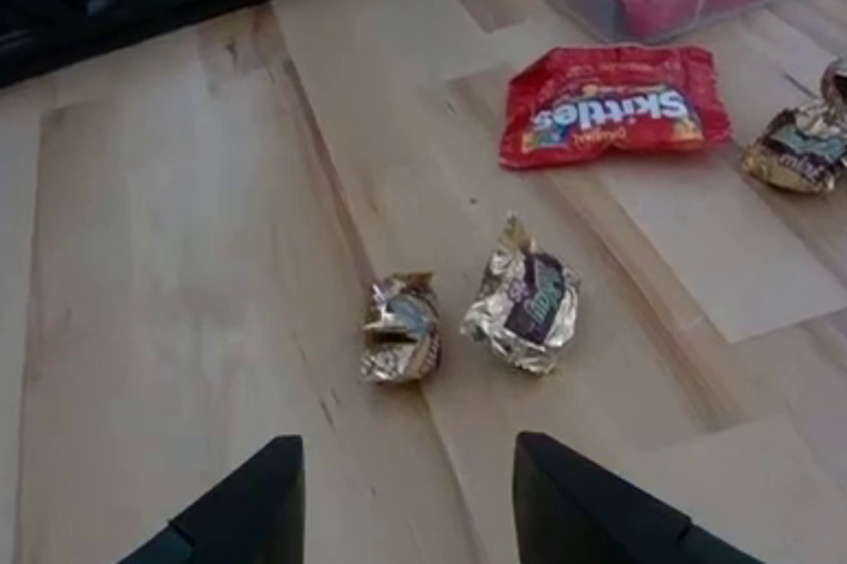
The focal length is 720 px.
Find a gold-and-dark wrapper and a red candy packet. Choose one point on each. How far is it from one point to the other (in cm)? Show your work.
Gold-and-dark wrapper: at (521, 317), depth ≈ 21.7 cm
Red candy packet: at (604, 97), depth ≈ 28.1 cm
Gap in the image plane ≈ 10.3 cm
Depth gap = 28.1 - 21.7 = 6.4 cm
Total distance = √(gap in the image plane² + depth gap²) = √(10.3² + 6.4²) = 12.1 cm
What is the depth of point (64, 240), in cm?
31.5
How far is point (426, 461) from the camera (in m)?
0.213
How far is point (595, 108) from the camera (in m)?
0.279
